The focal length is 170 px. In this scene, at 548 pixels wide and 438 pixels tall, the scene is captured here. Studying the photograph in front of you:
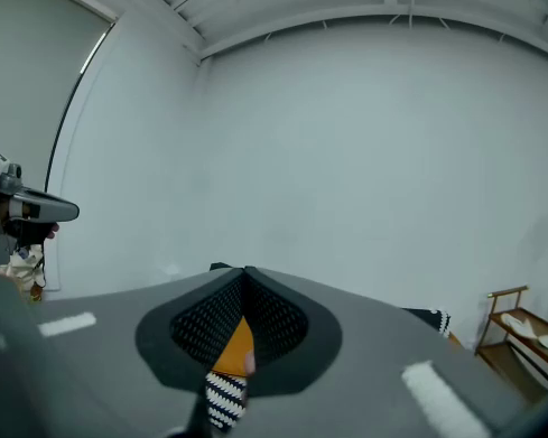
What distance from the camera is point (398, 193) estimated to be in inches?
35.84

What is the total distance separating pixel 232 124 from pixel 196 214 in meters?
0.873

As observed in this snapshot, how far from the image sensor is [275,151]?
117.2cm

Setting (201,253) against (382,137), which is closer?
(382,137)

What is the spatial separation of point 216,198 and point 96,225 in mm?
996

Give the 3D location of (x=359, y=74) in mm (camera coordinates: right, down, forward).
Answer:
(683, -1018, 936)

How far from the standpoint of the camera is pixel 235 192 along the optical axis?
4.199ft

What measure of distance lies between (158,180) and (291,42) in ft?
6.132

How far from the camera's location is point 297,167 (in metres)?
1.119

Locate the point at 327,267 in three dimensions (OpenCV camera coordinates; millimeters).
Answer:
(332, 300, 1054)

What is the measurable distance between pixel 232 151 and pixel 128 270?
1392 mm

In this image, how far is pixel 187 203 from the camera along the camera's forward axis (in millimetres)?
1452

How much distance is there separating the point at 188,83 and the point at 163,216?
4.945 feet

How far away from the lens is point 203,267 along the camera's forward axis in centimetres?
137.9

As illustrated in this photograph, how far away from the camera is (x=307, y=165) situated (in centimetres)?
109.6

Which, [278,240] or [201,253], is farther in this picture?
[201,253]

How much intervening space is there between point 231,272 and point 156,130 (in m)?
1.704

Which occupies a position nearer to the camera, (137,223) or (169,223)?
(137,223)

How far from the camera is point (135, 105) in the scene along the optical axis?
0.937 meters

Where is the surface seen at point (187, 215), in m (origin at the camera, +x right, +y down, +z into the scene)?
(-0.795, -0.012, 1.450)

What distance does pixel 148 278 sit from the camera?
4.379 feet
